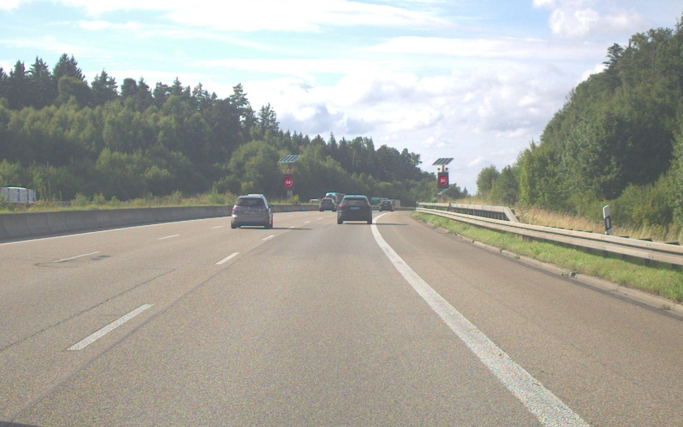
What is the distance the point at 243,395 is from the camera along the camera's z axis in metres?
10.9

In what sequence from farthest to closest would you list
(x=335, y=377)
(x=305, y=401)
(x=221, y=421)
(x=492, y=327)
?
(x=492, y=327) → (x=335, y=377) → (x=305, y=401) → (x=221, y=421)

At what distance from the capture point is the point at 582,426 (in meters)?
9.64

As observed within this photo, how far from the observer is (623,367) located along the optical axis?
13.0 meters

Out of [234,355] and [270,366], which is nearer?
[270,366]

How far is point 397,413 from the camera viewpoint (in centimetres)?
1008

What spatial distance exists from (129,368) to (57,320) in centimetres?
488

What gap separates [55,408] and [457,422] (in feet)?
9.14

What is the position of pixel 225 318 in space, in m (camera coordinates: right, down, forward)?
(-1.40, 1.25, 17.66)

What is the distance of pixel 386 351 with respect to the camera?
1402 centimetres

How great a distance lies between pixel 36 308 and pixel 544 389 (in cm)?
897

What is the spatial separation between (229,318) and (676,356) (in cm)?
586

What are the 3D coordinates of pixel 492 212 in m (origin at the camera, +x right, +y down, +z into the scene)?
(6.17, -0.06, 60.02)

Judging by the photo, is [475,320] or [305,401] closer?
[305,401]

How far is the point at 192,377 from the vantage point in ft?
39.3

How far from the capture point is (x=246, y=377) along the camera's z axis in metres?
11.9

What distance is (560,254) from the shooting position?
3365 cm

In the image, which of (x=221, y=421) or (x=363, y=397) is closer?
(x=221, y=421)

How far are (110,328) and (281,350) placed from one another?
9.08ft

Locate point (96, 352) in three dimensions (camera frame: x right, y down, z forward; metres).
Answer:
(-2.29, 1.29, 13.69)

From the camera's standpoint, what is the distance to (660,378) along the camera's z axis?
12.2 metres

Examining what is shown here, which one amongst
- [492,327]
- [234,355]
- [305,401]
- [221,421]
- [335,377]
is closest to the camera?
[221,421]

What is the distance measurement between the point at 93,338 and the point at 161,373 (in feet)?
9.47
